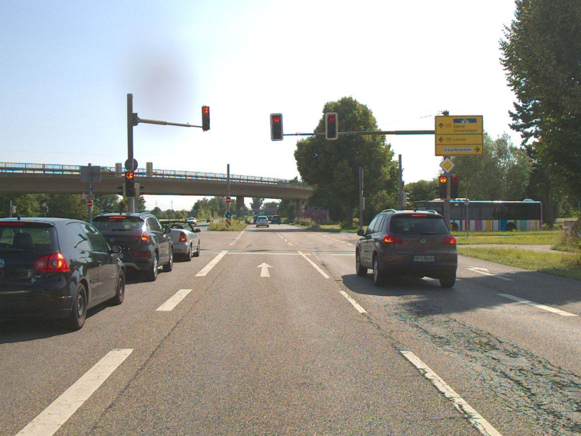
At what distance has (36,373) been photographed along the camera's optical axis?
6270mm

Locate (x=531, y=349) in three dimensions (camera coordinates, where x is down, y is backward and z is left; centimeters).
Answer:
(145, -751, -279)

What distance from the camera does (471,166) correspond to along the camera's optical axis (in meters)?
68.4

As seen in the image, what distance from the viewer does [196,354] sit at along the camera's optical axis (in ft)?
23.5

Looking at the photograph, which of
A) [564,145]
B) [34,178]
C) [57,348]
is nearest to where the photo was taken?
[57,348]

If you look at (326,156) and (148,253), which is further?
(326,156)

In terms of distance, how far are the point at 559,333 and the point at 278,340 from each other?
3.78m

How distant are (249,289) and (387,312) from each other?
3802 millimetres

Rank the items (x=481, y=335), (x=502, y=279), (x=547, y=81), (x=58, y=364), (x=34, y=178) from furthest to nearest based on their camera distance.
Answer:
(x=34, y=178)
(x=547, y=81)
(x=502, y=279)
(x=481, y=335)
(x=58, y=364)

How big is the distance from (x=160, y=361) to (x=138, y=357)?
15.8 inches

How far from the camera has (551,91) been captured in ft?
64.7

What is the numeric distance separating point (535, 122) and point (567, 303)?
10.4 meters

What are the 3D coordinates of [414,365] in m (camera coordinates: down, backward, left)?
(1.46, -6.72, -1.28)

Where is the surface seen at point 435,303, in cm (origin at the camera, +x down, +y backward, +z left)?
(146, -1160, -260)

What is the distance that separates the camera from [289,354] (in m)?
7.11

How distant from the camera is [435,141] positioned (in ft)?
111

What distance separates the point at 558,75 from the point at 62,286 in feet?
52.7

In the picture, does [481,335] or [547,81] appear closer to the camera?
[481,335]

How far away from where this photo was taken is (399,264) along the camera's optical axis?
45.1 ft

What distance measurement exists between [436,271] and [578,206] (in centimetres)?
985

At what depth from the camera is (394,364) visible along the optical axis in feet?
22.1

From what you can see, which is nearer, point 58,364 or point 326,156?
point 58,364

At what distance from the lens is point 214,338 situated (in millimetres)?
8038
